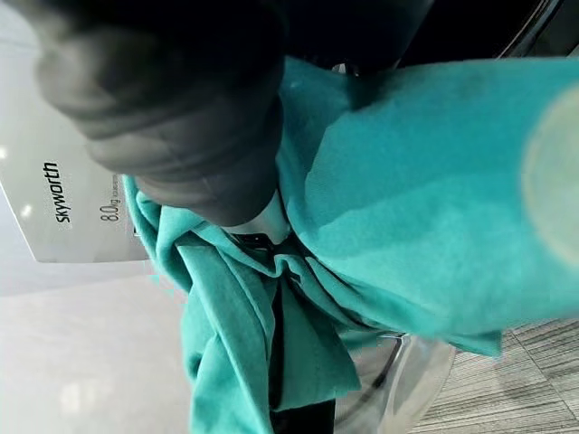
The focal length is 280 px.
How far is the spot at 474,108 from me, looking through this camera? Approx. 9.8 centimeters
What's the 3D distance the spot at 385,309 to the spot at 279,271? Approx. 4.1 centimeters
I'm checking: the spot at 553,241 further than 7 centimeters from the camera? Yes
